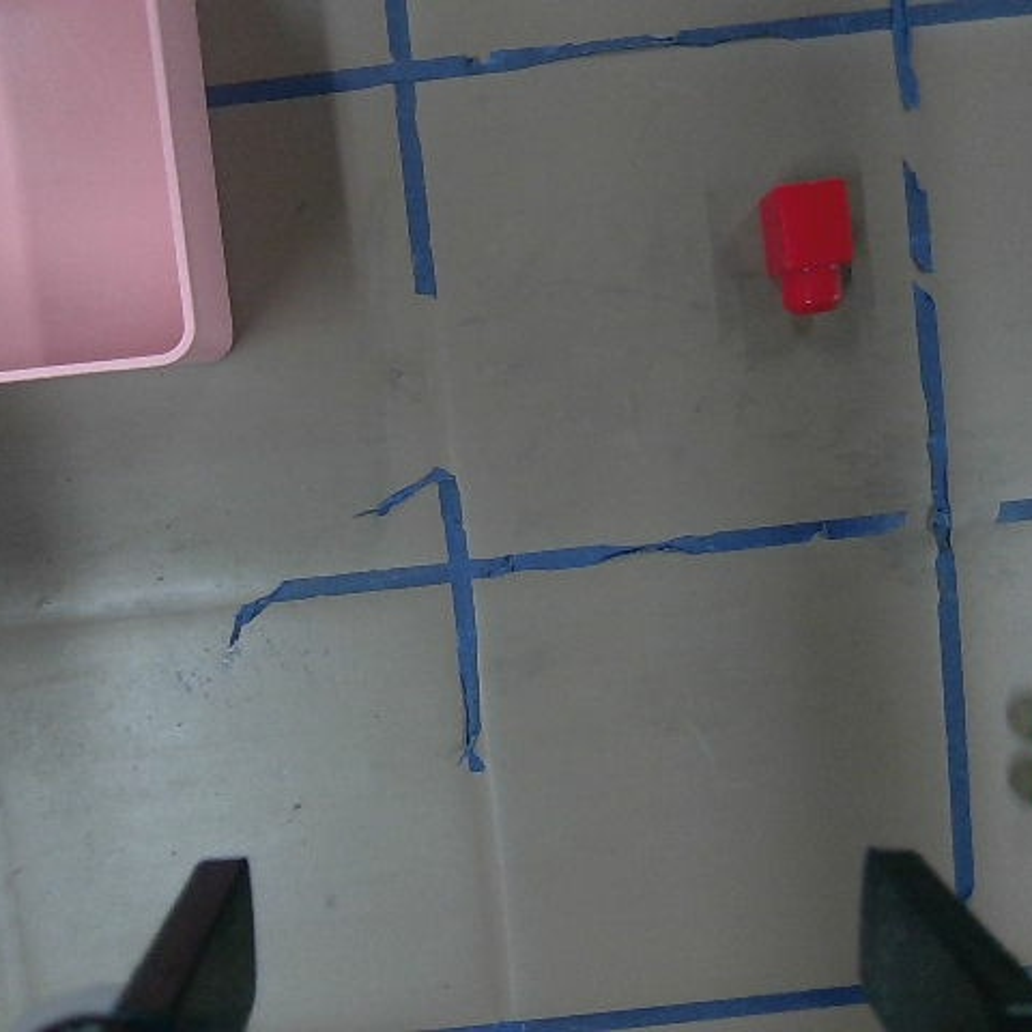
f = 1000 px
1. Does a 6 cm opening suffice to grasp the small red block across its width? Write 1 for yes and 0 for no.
1
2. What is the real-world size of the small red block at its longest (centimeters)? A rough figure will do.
6 cm
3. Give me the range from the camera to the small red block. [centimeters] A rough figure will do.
45 cm
